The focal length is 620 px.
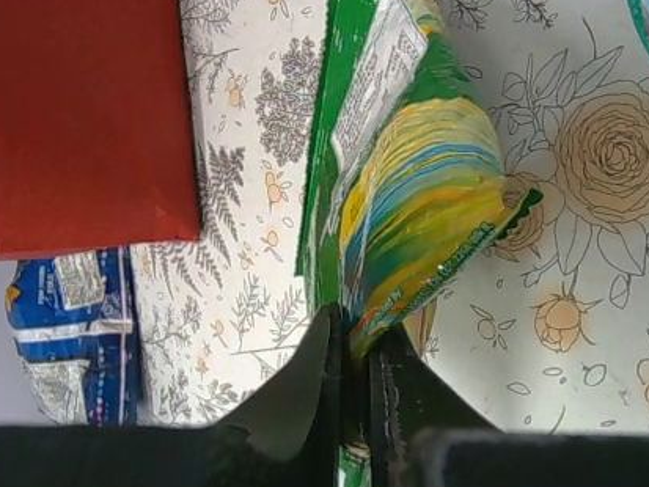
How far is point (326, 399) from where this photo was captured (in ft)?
0.292

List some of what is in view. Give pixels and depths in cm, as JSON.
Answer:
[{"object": "green snack packet", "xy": [404, 172], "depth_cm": 13.4}]

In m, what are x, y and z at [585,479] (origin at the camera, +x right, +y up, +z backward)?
(0.014, -0.013, -0.032)

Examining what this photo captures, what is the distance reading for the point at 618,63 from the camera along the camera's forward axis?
0.171 m

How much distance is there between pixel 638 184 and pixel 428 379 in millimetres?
113

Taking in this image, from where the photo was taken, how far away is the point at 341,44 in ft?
0.672

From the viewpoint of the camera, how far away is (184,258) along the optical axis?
0.407 meters

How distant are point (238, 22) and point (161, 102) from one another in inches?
2.55

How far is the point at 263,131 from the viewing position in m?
0.317

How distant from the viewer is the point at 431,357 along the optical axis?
245mm

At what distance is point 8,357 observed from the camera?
786mm

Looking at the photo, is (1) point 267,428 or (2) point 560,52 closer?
(1) point 267,428

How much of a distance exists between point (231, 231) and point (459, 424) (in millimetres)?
287

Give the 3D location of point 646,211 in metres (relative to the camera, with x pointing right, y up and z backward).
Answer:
(0.092, 0.009, -0.170)

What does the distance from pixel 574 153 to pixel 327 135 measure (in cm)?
8.0

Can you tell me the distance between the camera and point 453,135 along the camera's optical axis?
135 mm

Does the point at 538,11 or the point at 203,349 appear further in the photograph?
the point at 203,349

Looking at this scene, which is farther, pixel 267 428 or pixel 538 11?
pixel 538 11
